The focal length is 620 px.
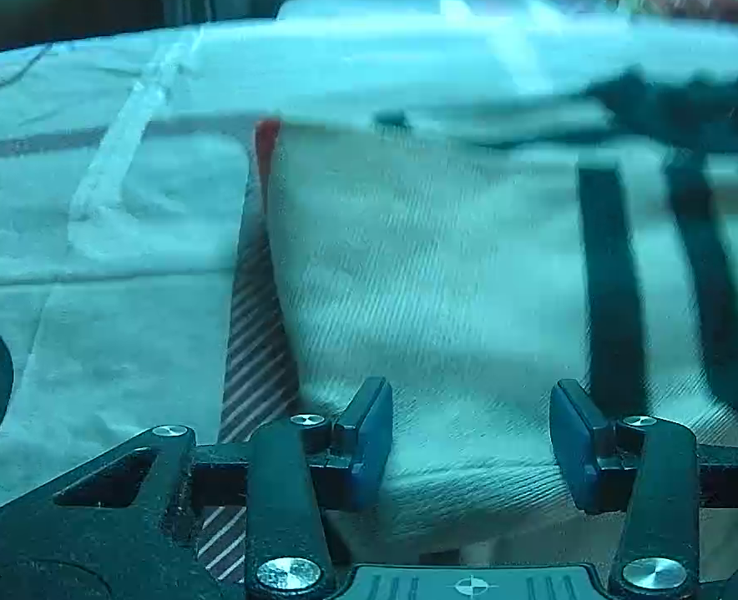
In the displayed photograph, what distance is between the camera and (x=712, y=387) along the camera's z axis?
0.162 meters

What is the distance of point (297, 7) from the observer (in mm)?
1320

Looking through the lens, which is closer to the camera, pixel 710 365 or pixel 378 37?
pixel 710 365

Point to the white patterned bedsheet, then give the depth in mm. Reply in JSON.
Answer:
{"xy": [14, 202], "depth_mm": 269}

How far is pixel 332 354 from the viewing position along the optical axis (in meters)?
0.180

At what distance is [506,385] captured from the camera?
17.0 cm

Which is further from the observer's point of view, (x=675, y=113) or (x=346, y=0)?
(x=346, y=0)

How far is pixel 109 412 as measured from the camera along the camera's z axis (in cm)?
18.1

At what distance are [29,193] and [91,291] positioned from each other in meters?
0.097

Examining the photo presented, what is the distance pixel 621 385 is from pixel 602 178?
9.6 centimetres

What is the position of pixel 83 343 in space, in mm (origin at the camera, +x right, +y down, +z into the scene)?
(-99, 16, 200)

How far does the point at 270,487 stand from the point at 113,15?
1.991 metres

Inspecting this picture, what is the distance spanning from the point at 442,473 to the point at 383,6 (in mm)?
1374

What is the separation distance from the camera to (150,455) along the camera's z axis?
0.097 metres

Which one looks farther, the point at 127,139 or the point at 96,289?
the point at 127,139

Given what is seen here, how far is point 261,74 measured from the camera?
0.347 m

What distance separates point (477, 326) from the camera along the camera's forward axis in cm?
18.3

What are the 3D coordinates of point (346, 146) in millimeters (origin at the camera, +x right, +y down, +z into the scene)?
(-9, -57, 230)
